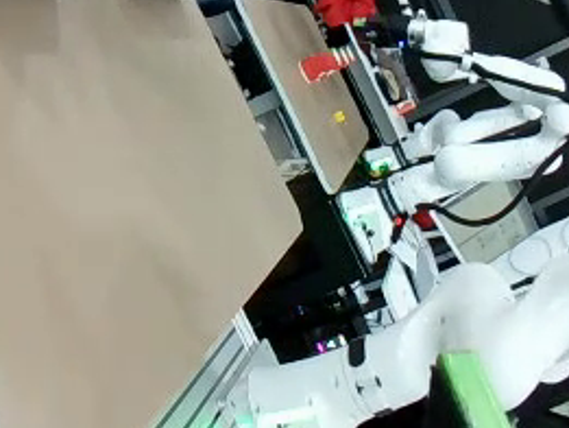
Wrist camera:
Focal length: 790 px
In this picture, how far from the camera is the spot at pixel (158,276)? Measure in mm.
718

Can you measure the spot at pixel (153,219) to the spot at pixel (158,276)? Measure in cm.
6.7

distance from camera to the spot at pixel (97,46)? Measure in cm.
78.9

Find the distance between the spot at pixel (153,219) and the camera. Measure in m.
0.759

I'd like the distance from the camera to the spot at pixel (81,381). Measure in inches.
21.2

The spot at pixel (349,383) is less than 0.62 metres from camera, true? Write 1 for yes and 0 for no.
0

